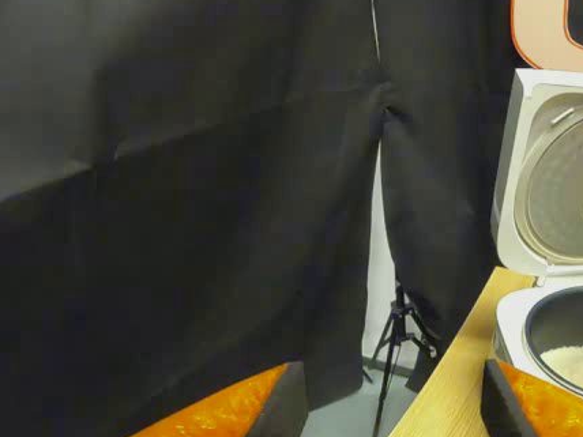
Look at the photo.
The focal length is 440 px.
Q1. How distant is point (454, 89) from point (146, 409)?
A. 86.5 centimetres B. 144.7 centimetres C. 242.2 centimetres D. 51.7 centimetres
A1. A. 86.5 centimetres

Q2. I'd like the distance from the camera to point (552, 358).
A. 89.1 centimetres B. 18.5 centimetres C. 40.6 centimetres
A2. C. 40.6 centimetres

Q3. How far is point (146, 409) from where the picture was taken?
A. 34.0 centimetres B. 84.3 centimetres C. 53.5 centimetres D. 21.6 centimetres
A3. C. 53.5 centimetres

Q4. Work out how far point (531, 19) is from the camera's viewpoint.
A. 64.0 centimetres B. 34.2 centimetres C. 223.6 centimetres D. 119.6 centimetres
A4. A. 64.0 centimetres

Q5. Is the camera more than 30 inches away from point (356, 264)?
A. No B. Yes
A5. B. Yes

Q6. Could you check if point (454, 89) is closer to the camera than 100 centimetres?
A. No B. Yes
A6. B. Yes

